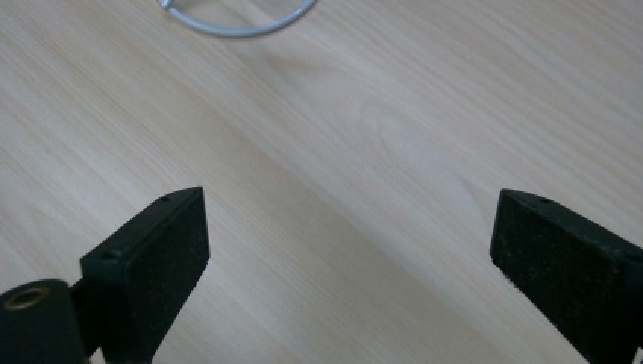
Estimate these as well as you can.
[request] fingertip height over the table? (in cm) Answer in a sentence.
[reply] I'd estimate 9.7 centimetres.
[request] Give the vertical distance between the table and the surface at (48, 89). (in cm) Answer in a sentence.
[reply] Its height is 0.0 centimetres.
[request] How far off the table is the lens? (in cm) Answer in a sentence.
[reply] The camera is at 20.8 centimetres.
